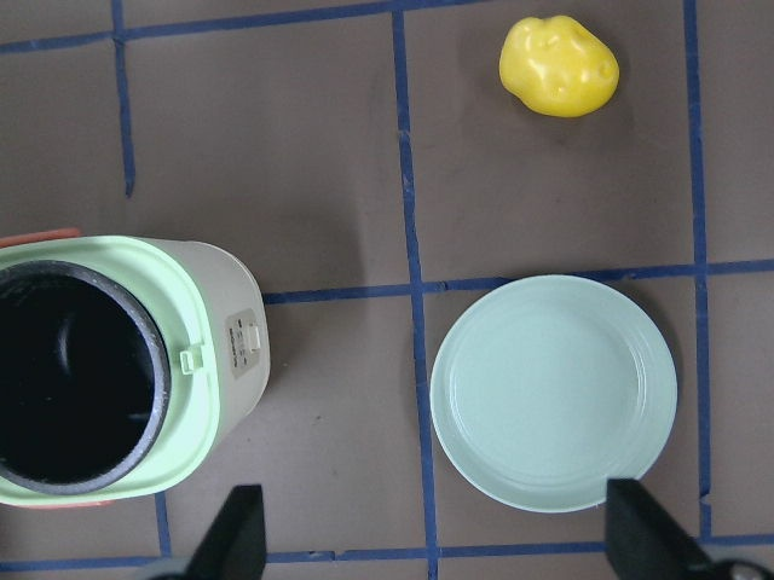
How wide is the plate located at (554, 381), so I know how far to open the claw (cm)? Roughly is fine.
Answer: 20 centimeters
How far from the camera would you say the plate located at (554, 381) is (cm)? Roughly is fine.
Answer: 48 centimeters
